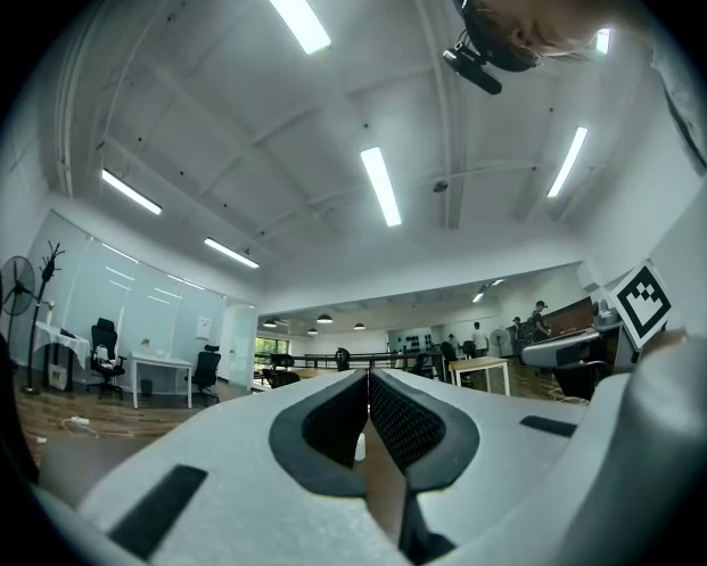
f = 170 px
is the spot at 468,254 closer than 7 ft to the camera
A. No
B. Yes
-> A. No
Does the spot at 463,298 appear closer to the camera than the spot at 353,256 in this picture?
A. Yes
B. No
-> B. No
Quick one: the spot at 360,277 nearer the lens than the spot at 408,208?
A. No
B. Yes
-> A. No
Let me know the depth of the spot at 479,262.
A. 9 ft
B. 13 ft
-> A. 9 ft
is the spot at 255,214 further away than 30 ft from cam
A. No
B. Yes
-> A. No
